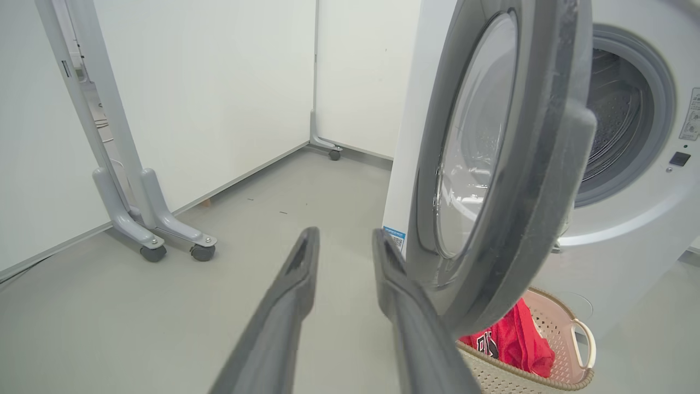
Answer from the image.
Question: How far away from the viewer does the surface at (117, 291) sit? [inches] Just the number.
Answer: 22.5

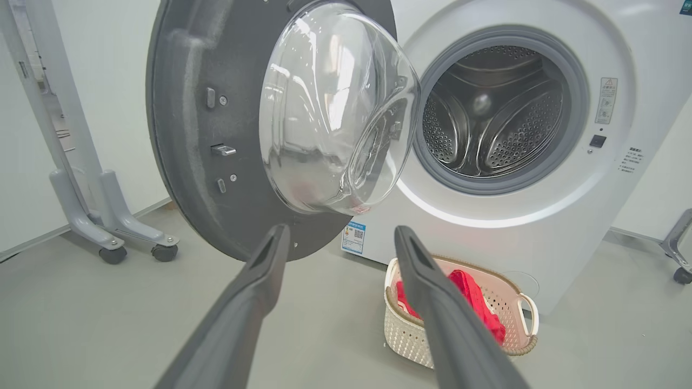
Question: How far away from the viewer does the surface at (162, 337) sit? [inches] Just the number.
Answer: 19.6

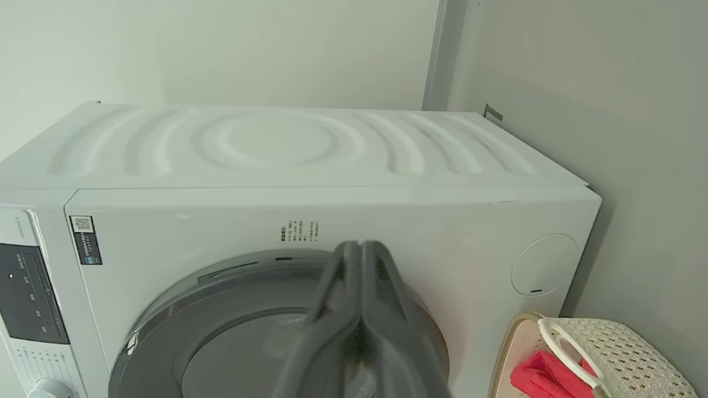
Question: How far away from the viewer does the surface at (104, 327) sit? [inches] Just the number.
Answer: 22.3

